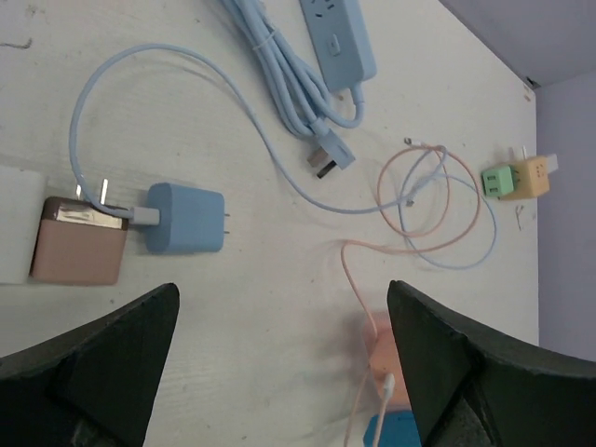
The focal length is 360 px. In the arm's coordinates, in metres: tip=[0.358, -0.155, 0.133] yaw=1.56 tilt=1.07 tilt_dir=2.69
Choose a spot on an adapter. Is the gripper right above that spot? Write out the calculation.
Adapter: at (79, 244)
Spot straight below the gripper: (175, 272)
Error right in the picture ≈ -0.061 m
Error up in the picture ≈ 0.017 m
Picture right, in the arm's axes = (cos(yaw), sin(yaw)) = (cos(1.56), sin(1.56)) = (0.011, 1.000)
Picture up, in the arm's axes = (-sin(yaw), cos(yaw)) = (-1.000, 0.011)
Move = error right × picture right + error up × picture up = -0.061 × (0.011, 1.000) + 0.017 × (-1.000, 0.011) = (-0.018, -0.061) m
Target = tip + move = (0.358, -0.155) + (-0.018, -0.061) = (0.340, -0.216) m
Length of the move = √((-0.018)² + (-0.061)²) = 0.064 m
Lined up (within 0.02 m)? 0.064 ≥ 0.02, so no
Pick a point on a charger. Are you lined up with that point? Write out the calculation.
Charger: at (186, 219)
Spot straight below the gripper: (175, 272)
Error right in the picture ≈ -0.005 m (measured parallel to the ground, though from here the point appears right of the landing spot)
Error up in the picture ≈ 0.034 m
Picture right, in the arm's axes = (cos(yaw), sin(yaw)) = (cos(1.56), sin(1.56)) = (0.011, 1.000)
Picture up, in the arm's axes = (-sin(yaw), cos(yaw)) = (-1.000, 0.011)
Move = error right × picture right + error up × picture up = -0.005 × (0.011, 1.000) + 0.034 × (-1.000, 0.011) = (-0.034, -0.005) m
Target = tip + move = (0.358, -0.155) + (-0.034, -0.005) = (0.324, -0.160) m
Length of the move = √((-0.034)² + (-0.005)²) = 0.034 m
Lined up (within 0.02 m)? 0.034 ≥ 0.02, so no
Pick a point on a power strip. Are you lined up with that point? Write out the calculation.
Power strip: at (340, 37)
Spot straight below the gripper: (175, 272)
Error right in the picture ≈ 0.130 m
Error up in the picture ≈ 0.205 m
Picture right, in the arm's axes = (cos(yaw), sin(yaw)) = (cos(1.56), sin(1.56)) = (0.011, 1.000)
Picture up, in the arm's axes = (-sin(yaw), cos(yaw)) = (-1.000, 0.011)
Move = error right × picture right + error up × picture up = 0.130 × (0.011, 1.000) + 0.205 × (-1.000, 0.011) = (-0.204, 0.132) m
Target = tip + move = (0.358, -0.155) + (-0.204, 0.132) = (0.154, -0.023) m
Length of the move = √((-0.204)² + 0.132²) = 0.243 m
Lined up (within 0.02 m)? 0.243 ≥ 0.02, so no
